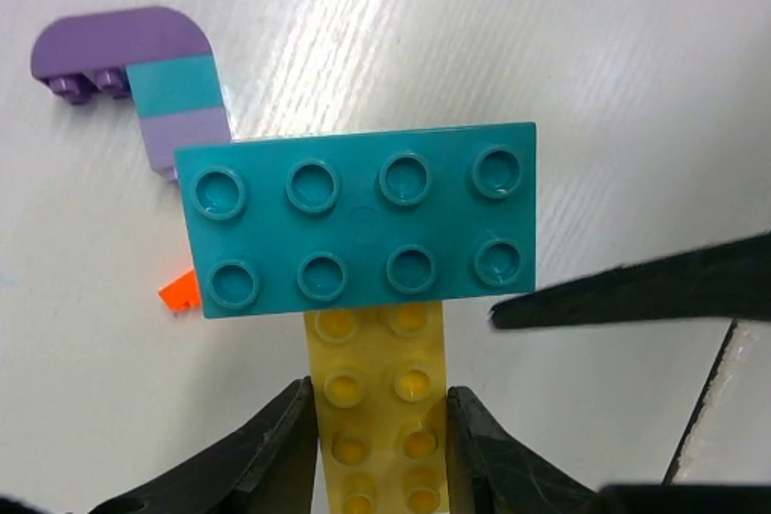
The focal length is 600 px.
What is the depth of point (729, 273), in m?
0.074
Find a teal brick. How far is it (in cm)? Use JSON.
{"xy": [357, 220], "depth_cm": 10.7}
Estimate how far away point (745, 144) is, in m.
0.303
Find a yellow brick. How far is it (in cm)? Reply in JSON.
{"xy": [377, 460], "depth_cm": 14.2}
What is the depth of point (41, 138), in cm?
23.5
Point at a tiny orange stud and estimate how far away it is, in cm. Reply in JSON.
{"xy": [181, 288], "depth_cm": 24.0}
